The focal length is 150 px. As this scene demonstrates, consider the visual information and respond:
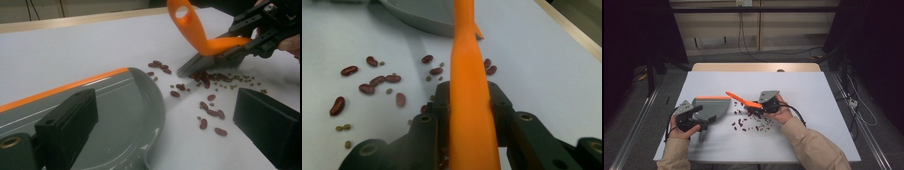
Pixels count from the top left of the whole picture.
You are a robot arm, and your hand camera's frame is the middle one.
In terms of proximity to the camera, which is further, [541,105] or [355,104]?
[541,105]

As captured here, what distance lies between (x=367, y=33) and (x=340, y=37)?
0.095 ft

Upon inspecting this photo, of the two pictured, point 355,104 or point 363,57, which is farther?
point 363,57

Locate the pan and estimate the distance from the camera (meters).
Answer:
[418, 16], 0.180 meters

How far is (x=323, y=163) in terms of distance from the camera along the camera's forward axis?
0.352 feet

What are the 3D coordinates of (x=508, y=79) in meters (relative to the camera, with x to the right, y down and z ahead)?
(0.070, -0.006, 0.190)

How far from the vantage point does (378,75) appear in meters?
0.15

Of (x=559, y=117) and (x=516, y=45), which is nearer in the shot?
(x=559, y=117)

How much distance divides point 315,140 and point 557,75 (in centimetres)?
27.2

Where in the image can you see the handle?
(468, 71)

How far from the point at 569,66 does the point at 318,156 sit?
1.007ft

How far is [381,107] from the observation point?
13.9cm

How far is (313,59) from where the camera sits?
15.4cm

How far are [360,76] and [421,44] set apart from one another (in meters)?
0.08

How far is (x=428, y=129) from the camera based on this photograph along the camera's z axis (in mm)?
64

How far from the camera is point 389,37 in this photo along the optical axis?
0.19m

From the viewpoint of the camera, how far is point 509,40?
9.43 inches

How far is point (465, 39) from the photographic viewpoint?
0.279 ft

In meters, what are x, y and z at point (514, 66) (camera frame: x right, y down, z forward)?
(0.084, -0.025, 0.206)
